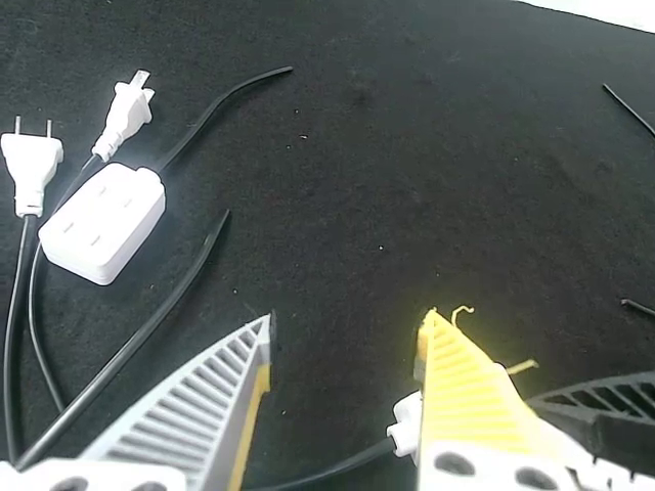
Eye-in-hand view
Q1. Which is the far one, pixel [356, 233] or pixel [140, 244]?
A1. pixel [356, 233]

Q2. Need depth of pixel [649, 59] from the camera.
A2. 40.9 cm

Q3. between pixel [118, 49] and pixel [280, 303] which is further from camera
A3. pixel [118, 49]

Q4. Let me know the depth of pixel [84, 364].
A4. 17.9 cm

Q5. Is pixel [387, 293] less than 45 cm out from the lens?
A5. yep

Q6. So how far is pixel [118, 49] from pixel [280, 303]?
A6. 17.8 cm

